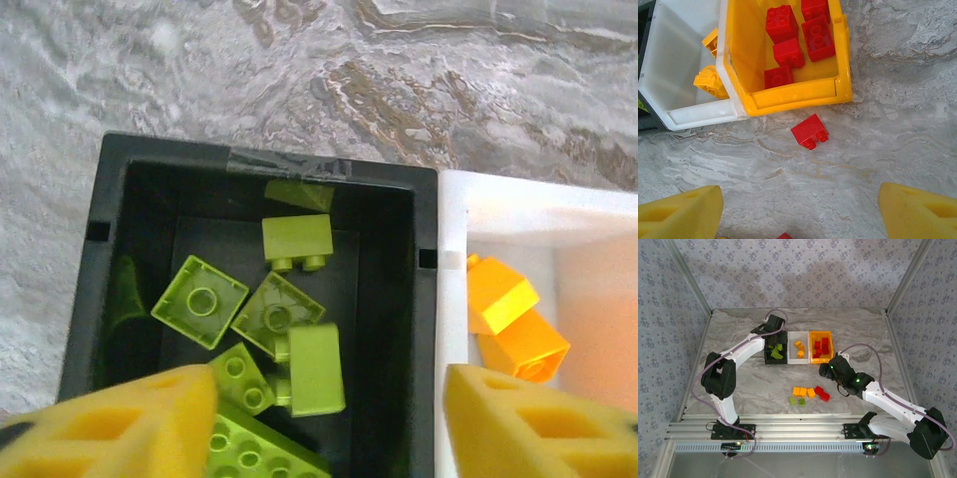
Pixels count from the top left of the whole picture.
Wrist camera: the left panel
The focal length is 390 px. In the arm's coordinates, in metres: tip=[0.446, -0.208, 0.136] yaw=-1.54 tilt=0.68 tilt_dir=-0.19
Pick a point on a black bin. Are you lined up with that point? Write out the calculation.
Black bin: at (269, 159)
Spot straight below the gripper: (297, 359)
Gap right in the picture ≈ -0.016 m
Gap up in the picture ≈ 0.072 m
Picture right, in the arm's axes = (cos(yaw), sin(yaw)) = (cos(-1.54), sin(-1.54)) = (0.031, -1.000)
Picture up, in the arm's axes = (-sin(yaw), cos(yaw)) = (1.000, 0.031)
Move = gap right × picture right + gap up × picture up = -0.016 × (0.031, -1.000) + 0.072 × (1.000, 0.031) = (0.072, 0.018) m
Target = tip + move = (0.446, -0.208) + (0.072, 0.018) = (0.518, -0.190) m
Distance to move = √(0.072² + 0.018²) = 0.074 m
Lined up (within 0.02 m)? 0.074 ≥ 0.02, so no
